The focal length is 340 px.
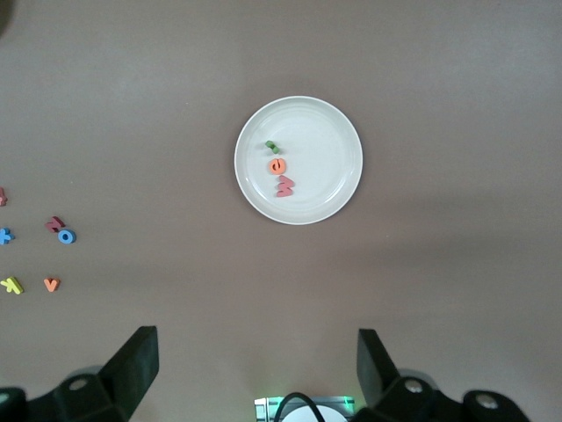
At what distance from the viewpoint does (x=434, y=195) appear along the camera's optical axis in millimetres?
555

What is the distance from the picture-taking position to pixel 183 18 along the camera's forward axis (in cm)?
50.0

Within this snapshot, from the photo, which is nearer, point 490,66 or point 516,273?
point 490,66

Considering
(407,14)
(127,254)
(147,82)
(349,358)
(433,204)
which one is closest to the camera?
(407,14)

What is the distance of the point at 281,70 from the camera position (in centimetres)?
51.5

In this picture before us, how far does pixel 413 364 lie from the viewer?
25.07 inches

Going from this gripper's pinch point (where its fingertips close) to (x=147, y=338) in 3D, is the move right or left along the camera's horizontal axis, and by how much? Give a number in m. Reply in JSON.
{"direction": "left", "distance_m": 0.044}

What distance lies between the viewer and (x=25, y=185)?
22.45 inches

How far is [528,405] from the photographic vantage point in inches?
25.61

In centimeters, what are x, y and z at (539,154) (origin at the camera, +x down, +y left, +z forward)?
(-9.2, -40.7, 53.4)

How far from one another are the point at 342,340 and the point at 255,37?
21.11 inches

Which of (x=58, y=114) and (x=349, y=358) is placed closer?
(x=58, y=114)

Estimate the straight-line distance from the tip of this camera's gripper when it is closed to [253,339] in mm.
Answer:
505

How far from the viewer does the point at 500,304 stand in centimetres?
60.0

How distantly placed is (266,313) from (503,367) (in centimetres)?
45.7

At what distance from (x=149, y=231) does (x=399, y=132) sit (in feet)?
1.462

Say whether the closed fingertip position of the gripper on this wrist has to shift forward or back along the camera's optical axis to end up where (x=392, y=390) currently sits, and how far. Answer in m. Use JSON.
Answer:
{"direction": "back", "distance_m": 0.060}

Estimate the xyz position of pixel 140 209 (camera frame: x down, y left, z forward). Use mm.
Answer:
(-5, 243, 576)

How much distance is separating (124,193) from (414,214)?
48.7 centimetres

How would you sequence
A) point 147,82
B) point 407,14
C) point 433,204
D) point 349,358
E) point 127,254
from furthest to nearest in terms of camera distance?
point 349,358
point 127,254
point 433,204
point 147,82
point 407,14

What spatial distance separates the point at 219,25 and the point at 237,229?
0.316 m

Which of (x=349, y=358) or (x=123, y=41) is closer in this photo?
(x=123, y=41)

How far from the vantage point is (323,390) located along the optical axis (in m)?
0.658

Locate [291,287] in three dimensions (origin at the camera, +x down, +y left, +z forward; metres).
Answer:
(0.134, -0.016, 0.604)

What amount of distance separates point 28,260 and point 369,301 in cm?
61.7

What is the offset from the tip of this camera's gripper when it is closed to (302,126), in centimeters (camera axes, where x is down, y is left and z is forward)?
(-19.4, -4.1, 36.5)

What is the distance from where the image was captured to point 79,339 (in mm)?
646
